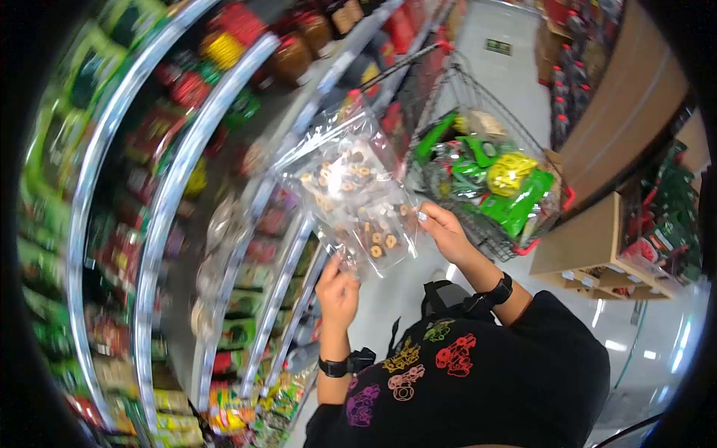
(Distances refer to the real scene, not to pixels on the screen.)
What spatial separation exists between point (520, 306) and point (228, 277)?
0.691 meters

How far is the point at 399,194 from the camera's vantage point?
1.050ft

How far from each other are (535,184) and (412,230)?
523mm

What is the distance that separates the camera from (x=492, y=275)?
12.69 inches

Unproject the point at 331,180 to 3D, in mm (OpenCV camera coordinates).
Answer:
(-47, -57, 297)

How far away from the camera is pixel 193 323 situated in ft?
1.509

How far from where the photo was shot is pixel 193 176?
2.029 ft

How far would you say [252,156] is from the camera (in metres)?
0.507

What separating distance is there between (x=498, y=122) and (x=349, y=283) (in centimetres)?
81.6

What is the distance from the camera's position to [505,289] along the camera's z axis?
0.320 m

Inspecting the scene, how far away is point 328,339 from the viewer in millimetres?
338

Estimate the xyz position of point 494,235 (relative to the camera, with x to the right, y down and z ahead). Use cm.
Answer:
(46.0, 4.5, 73.9)

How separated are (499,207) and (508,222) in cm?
5.4

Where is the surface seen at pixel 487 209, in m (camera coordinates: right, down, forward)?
(0.359, -0.040, 0.616)

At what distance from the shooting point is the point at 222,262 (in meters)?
0.508

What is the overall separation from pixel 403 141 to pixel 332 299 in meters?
1.134

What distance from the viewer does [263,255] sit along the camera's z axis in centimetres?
69.1

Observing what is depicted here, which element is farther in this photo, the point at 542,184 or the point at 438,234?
the point at 542,184

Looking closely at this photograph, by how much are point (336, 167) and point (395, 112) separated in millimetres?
960
